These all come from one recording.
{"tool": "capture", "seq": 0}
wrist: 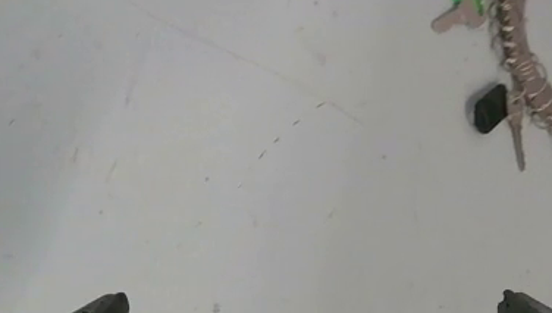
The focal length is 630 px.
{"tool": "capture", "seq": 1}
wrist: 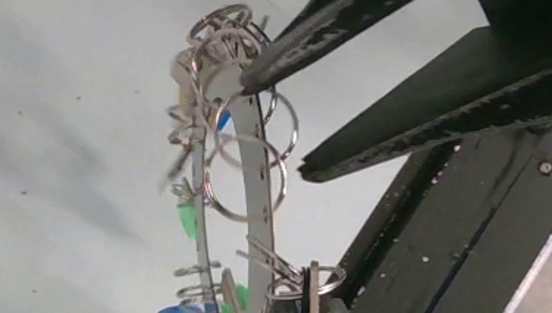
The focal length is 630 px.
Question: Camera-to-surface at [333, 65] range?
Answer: In this image, the depth of the surface at [333, 65] is roughly 46.9 cm.

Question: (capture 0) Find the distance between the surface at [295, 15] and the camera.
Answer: Relative to the camera, the surface at [295, 15] sits at a depth of 31.5 cm.

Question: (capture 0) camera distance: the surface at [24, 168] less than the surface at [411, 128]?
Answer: Yes

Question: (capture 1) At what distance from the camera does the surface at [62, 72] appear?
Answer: The surface at [62, 72] has a depth from the camera of 41.9 cm.

